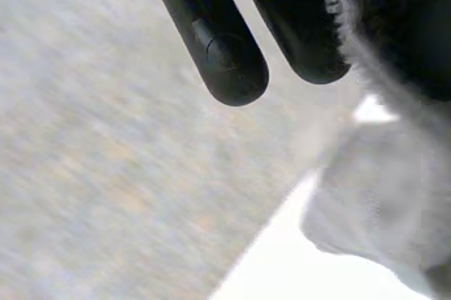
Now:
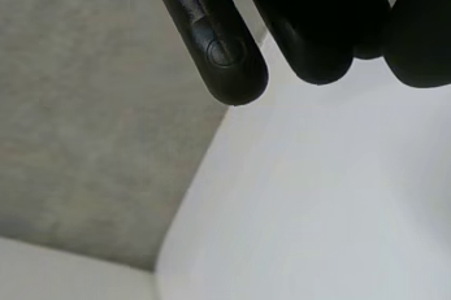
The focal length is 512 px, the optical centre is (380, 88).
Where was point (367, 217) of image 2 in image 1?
out of view
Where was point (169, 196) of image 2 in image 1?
out of view
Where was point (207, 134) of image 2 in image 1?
[199, 298]
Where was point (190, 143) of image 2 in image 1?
out of view
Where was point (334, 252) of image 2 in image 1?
out of view
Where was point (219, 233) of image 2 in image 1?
out of view
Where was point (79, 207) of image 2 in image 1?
out of view
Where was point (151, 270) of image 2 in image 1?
out of view
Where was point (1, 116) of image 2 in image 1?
out of view
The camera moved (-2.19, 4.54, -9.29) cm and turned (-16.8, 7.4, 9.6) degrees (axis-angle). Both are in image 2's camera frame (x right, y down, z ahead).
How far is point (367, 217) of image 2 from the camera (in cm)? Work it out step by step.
Match in image 1: out of view, so can't triangulate
Depth ≈ 34.5 cm
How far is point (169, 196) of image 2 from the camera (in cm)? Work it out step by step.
Match in image 1: out of view, so can't triangulate
Depth ≈ 71.9 cm
